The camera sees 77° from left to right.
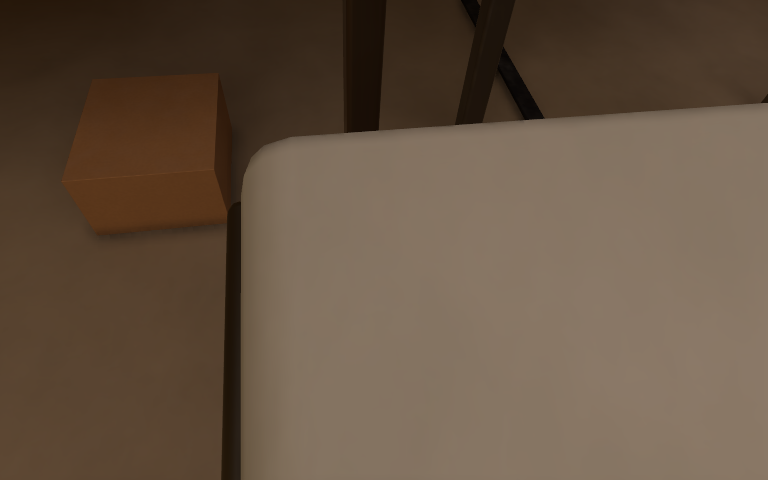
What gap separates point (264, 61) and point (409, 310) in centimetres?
157.4

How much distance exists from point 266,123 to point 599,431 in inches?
53.64

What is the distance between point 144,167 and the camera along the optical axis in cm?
102.2

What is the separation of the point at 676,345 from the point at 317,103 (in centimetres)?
139.6

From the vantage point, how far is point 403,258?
0.670 ft

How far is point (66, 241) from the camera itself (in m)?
1.114

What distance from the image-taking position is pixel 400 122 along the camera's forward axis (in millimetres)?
1437

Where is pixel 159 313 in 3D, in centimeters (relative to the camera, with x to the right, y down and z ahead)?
(-46.9, 15.4, 101.8)

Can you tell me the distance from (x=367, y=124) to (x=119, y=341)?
2.148 ft

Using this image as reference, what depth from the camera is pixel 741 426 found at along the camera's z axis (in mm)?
169

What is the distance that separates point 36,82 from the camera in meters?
1.455

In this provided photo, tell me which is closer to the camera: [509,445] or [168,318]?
[509,445]

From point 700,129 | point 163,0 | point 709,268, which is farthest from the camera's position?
point 163,0

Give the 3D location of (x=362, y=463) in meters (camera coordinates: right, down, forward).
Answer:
(-0.007, 0.071, 0.155)

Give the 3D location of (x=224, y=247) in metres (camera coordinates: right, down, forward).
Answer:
(-0.370, 0.017, 1.129)

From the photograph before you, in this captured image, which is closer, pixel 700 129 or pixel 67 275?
pixel 700 129

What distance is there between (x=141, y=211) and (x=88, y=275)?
0.579ft

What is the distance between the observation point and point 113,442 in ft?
2.824

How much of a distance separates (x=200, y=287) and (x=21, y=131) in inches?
29.76

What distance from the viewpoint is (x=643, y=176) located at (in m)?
0.243

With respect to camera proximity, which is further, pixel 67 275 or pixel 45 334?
pixel 67 275

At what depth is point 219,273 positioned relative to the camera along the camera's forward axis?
1.085 m

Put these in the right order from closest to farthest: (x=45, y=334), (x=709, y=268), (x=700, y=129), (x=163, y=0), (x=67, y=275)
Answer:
1. (x=709, y=268)
2. (x=700, y=129)
3. (x=45, y=334)
4. (x=67, y=275)
5. (x=163, y=0)
